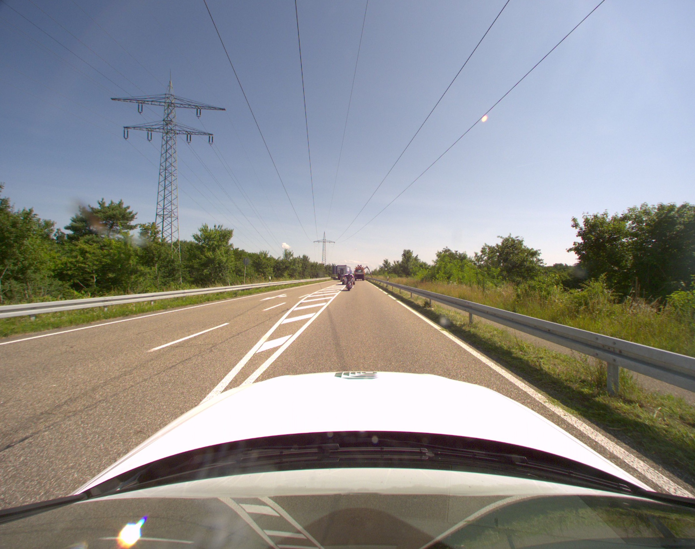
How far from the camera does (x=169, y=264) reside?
1343 inches

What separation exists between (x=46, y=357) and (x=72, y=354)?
360 millimetres

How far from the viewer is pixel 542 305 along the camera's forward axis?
32.2ft

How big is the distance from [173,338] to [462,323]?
7.45 metres

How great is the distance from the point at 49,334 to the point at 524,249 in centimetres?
3404

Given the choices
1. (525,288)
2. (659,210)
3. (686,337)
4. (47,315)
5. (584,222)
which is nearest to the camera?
(686,337)

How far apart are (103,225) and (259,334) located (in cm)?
4230

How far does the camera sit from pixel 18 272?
12402 millimetres

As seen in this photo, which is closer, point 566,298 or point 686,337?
point 686,337

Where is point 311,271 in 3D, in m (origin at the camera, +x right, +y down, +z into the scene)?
(-11.66, -0.44, 75.16)

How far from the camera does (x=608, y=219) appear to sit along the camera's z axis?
55.9ft

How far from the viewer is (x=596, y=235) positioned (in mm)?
16523

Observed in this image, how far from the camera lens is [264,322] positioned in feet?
27.4

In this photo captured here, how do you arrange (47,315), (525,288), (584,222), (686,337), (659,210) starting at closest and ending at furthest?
(686,337), (47,315), (525,288), (659,210), (584,222)

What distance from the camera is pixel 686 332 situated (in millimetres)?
5112

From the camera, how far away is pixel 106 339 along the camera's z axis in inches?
244

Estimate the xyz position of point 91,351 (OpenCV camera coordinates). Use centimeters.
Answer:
(-528, 157, 526)

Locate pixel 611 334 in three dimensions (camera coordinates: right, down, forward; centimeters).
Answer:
(628, 148, 630)

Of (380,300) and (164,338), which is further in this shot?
(380,300)

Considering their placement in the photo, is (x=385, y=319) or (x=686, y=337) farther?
(x=385, y=319)

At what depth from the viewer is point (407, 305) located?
1199 centimetres

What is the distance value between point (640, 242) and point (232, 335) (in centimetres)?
1944

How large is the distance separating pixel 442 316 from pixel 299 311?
561 centimetres
